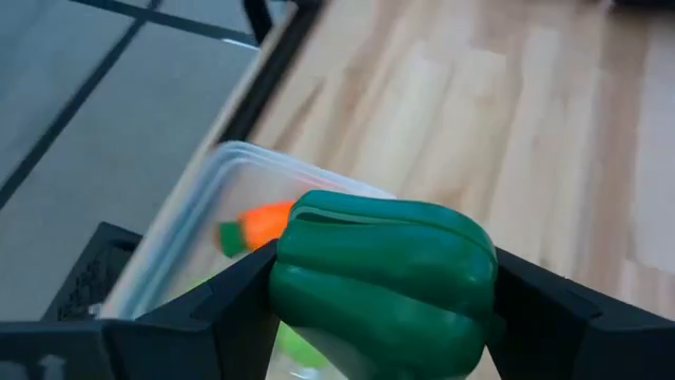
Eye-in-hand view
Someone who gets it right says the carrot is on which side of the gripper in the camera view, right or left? left
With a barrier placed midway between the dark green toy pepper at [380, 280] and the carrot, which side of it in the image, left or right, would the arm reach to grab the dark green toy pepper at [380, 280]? right
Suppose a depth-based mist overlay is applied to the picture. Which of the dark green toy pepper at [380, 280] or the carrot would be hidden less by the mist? the dark green toy pepper
